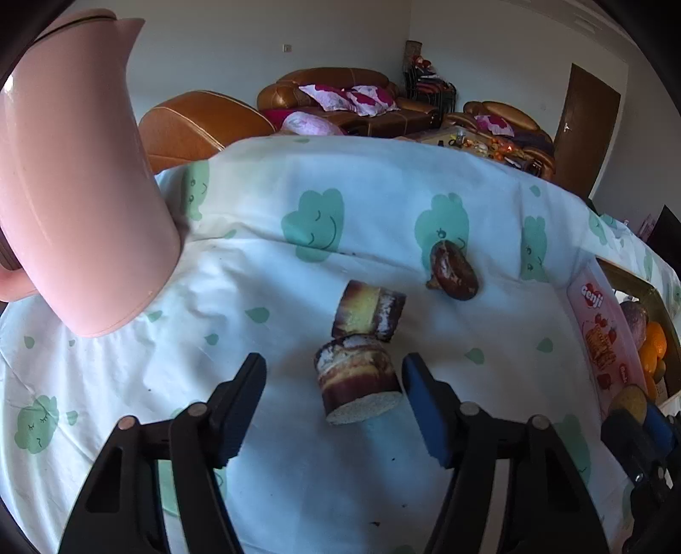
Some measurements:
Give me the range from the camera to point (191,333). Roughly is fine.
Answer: 14 centimetres
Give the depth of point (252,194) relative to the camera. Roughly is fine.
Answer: 18 centimetres
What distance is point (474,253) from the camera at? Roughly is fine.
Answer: 18 centimetres
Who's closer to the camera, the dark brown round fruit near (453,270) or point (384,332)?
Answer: point (384,332)
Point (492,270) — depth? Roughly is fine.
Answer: 17 centimetres
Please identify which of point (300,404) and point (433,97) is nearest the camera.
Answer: point (300,404)
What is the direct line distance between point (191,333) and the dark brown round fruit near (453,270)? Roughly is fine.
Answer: 16 centimetres
